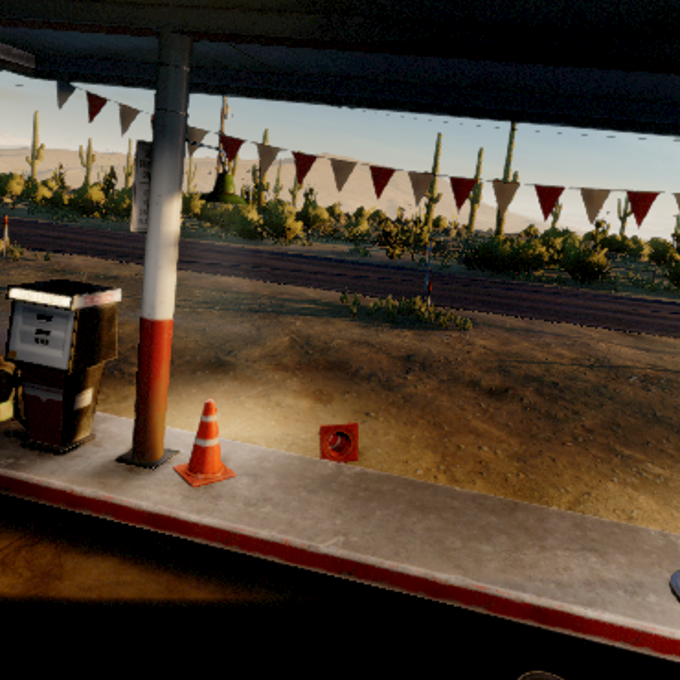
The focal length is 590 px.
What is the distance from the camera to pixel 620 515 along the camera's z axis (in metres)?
5.95

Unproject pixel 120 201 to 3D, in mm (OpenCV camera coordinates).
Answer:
(-12289, -8051, 34402)

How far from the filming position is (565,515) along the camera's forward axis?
5.48 metres

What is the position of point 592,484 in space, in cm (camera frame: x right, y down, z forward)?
(285, 160, 650)

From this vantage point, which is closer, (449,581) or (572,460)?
(449,581)

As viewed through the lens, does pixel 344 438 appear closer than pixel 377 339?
Yes

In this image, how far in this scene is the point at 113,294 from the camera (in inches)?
233

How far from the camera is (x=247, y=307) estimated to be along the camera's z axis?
533 inches

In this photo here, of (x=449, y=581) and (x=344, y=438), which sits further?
(x=344, y=438)

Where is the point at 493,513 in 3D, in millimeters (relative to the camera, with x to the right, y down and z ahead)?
(1425, 1562, 5422)

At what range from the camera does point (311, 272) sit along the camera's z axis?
1965 centimetres

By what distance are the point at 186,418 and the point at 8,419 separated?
1.81m

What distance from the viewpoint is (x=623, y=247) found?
48.0 meters

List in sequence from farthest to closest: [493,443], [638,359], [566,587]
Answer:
[638,359] → [493,443] → [566,587]

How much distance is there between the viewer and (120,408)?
7672 millimetres

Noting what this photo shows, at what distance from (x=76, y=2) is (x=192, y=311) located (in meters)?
8.03

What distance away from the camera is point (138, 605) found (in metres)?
4.34

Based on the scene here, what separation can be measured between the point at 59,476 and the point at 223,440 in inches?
61.2

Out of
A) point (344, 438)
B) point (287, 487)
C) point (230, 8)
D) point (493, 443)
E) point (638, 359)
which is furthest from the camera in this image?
point (638, 359)

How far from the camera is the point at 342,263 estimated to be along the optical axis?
23.5 metres

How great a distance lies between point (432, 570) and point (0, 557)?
3146 millimetres

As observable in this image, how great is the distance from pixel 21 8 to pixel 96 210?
29.8 m

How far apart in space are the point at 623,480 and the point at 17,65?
921cm
